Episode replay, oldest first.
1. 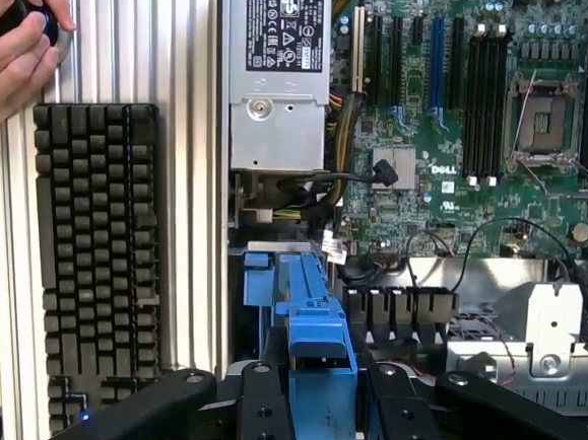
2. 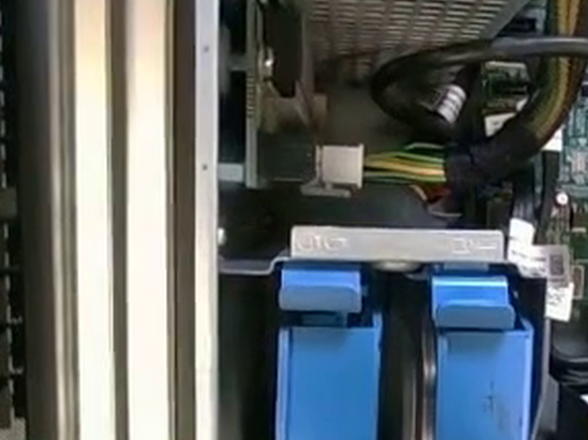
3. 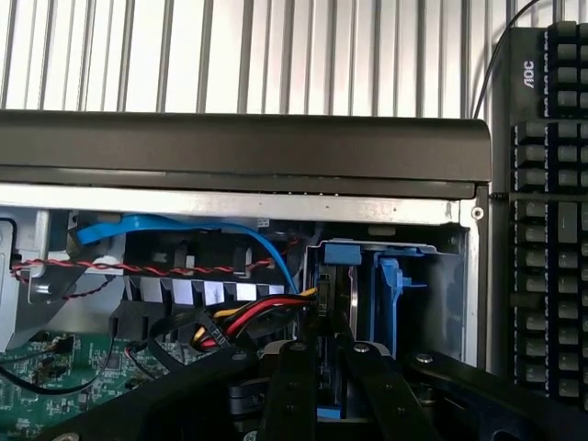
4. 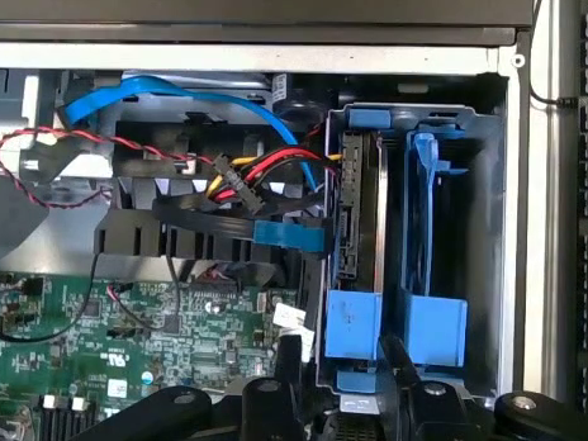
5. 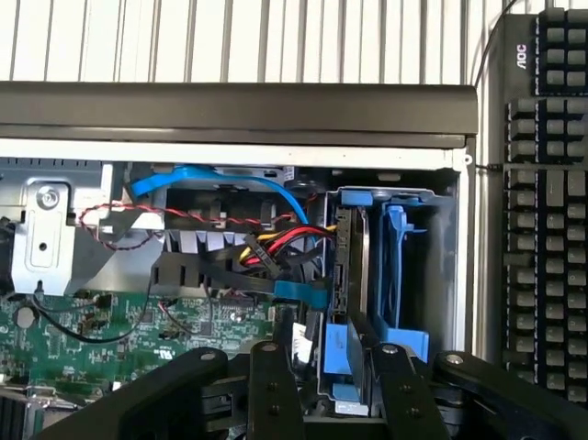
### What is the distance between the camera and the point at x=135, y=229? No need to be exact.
278 mm.

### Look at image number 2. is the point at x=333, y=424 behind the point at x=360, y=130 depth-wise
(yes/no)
No.

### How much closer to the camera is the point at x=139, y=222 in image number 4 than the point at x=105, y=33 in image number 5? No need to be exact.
123 mm.

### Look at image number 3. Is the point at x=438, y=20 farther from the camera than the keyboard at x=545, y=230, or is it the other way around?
The point at x=438, y=20.

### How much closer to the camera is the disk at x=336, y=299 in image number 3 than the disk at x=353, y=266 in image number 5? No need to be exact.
34 mm.

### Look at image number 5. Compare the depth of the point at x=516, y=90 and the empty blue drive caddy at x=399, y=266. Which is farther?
The point at x=516, y=90.

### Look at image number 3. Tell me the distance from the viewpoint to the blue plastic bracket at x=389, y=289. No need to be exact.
186 mm.

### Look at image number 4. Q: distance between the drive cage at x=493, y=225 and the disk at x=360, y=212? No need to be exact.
58 mm.

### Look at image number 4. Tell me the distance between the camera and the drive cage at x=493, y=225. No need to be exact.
211 mm.

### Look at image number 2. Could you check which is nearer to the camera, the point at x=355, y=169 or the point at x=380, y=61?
The point at x=355, y=169.

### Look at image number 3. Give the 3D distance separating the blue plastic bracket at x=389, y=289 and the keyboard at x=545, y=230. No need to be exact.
177 mm.

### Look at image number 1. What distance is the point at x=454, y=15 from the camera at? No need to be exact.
412 mm.

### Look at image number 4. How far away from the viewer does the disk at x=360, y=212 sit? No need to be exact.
205 mm.

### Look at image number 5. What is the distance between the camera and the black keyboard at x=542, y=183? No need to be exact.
310 mm.

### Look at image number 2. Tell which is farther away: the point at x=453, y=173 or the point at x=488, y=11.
The point at x=453, y=173.

